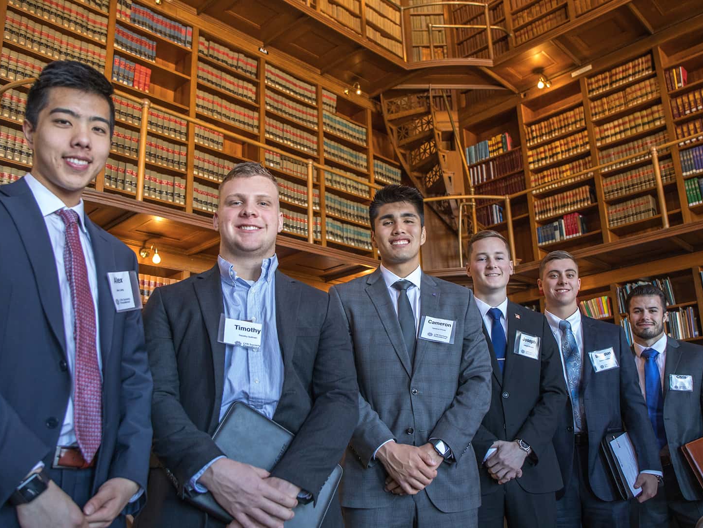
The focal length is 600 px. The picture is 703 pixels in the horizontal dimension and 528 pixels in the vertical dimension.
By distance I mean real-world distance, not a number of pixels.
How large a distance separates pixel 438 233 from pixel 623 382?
571 centimetres

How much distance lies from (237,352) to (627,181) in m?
6.42

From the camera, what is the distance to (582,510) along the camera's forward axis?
2.53 metres

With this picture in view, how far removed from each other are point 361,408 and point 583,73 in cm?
693

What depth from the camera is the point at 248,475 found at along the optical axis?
1361 millimetres

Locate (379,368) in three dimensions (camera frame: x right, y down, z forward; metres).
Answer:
(0.10, 0.35, 2.00)

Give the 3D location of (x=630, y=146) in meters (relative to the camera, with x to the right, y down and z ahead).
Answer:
(3.30, -1.39, 6.98)

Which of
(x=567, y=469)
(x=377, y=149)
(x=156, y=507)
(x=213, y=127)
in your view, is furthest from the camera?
(x=377, y=149)

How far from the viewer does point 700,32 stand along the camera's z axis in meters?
6.67

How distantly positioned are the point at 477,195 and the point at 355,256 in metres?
1.92

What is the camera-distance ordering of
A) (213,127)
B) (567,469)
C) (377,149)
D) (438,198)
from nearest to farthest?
(567,469), (213,127), (438,198), (377,149)

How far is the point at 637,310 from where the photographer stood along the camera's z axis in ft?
11.1

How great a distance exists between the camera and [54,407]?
1.16 meters

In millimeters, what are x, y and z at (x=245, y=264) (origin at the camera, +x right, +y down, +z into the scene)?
(-309, 0, 1736)

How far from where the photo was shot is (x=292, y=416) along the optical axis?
155 cm

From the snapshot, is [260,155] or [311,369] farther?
[260,155]

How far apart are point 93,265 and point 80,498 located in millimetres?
511

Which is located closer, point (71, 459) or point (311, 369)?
point (71, 459)

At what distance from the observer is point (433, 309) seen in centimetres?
214

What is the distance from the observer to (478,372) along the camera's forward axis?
206 cm

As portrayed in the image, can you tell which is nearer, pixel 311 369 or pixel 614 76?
pixel 311 369

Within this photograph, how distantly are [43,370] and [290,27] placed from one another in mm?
6651

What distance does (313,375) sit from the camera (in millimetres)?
1677
